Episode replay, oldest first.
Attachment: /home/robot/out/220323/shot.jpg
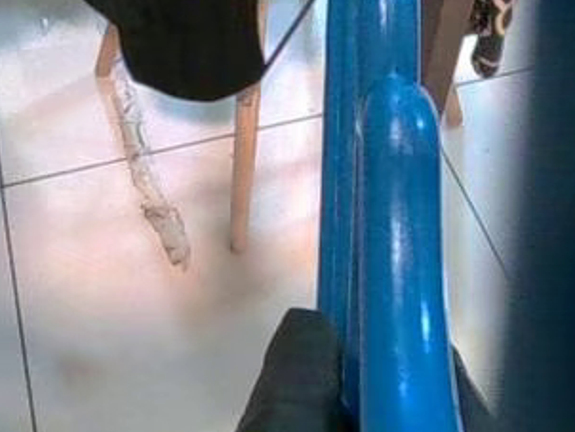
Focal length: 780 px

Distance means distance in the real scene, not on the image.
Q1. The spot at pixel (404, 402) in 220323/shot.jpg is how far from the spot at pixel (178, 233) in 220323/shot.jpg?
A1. Roughly 89 cm in a straight line.

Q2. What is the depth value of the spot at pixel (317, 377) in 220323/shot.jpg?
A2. 8 cm or so.

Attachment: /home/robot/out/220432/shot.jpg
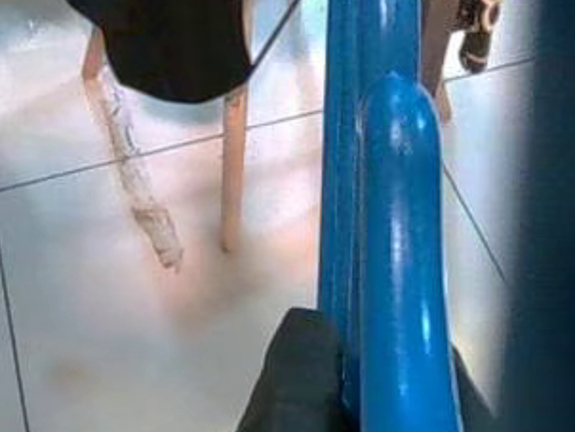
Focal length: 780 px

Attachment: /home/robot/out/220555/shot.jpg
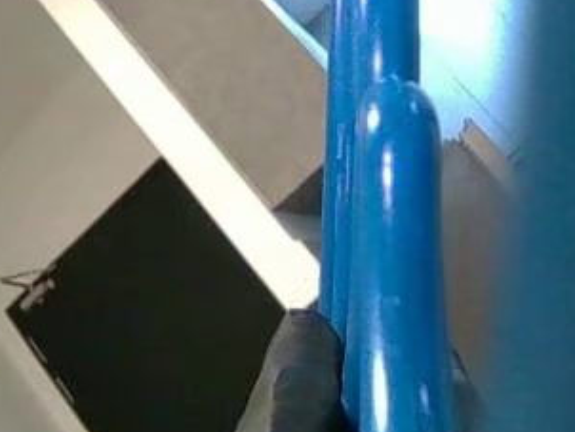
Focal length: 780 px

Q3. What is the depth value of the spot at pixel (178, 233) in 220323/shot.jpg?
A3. Around 94 cm.

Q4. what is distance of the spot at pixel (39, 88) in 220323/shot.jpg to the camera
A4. 112 cm from the camera.

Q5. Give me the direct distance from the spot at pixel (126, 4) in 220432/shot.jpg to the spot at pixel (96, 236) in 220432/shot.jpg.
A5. Around 38 cm, point to point.

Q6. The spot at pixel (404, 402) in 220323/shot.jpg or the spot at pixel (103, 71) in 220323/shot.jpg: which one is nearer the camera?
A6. Looks like the spot at pixel (404, 402) in 220323/shot.jpg.

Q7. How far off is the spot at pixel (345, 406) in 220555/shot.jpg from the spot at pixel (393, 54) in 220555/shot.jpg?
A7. Close to 4 cm.

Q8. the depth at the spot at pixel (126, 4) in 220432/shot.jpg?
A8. Looks like 68 cm.

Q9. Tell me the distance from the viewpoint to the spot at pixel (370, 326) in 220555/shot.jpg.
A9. Somewhere near 7 cm.

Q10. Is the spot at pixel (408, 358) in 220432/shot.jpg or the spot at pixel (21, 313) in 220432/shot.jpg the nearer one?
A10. That's the spot at pixel (408, 358) in 220432/shot.jpg.

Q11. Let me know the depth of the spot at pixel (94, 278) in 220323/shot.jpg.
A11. Close to 95 cm.

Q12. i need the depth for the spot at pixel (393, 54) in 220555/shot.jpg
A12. It's roughly 8 cm from the lens.

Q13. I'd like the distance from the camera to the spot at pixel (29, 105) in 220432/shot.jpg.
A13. It's roughly 110 cm from the lens.

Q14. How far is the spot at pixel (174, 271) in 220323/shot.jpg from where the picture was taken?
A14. About 95 cm from the camera.

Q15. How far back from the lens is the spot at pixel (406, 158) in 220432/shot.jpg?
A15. It's roughly 8 cm from the lens.

